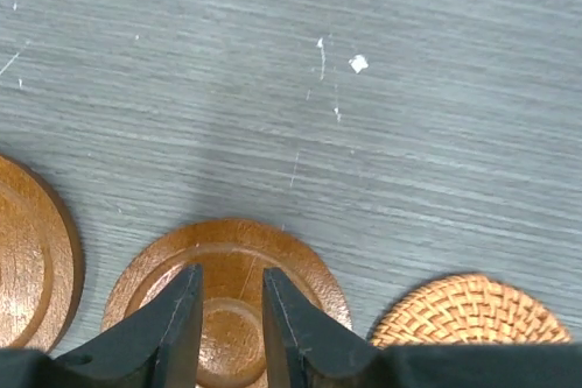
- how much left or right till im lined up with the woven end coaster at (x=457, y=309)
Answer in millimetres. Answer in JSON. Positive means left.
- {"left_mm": -99}
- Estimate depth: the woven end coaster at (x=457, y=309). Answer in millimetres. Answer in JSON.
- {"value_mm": 199}
